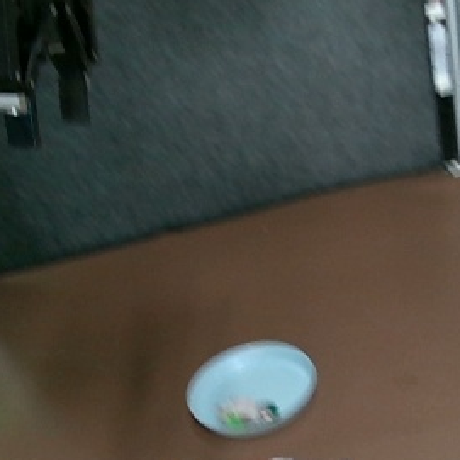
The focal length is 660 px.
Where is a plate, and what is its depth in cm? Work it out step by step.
Pixel: (257, 386)
Opposite edges: (195, 417), (311, 359)
Size in the image = sqrt((311 - 195)^2 + (417 - 359)^2) = 130 px
True size: about 18.3 cm
Distance from the camera = focal length * true size / size in the image = 660 * 18.3 / 130 = 92.9 cm
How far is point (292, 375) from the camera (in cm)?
93.2
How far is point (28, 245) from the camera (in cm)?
156.6
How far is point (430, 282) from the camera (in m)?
1.069
